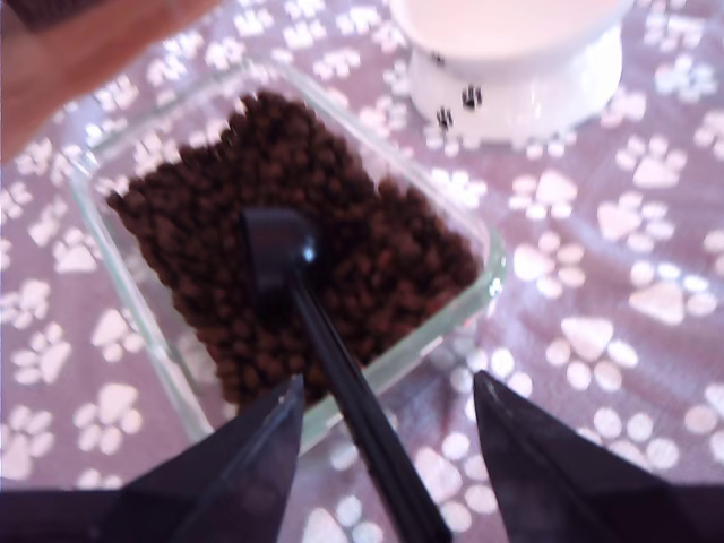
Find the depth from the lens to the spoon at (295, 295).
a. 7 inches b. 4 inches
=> a
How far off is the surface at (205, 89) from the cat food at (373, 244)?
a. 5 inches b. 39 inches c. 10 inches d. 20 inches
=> a
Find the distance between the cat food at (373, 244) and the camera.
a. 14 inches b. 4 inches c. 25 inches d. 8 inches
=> d
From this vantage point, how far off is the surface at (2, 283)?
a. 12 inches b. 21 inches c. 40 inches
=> a
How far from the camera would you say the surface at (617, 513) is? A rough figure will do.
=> 3 inches.
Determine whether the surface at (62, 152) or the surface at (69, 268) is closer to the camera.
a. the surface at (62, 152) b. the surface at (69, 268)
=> b
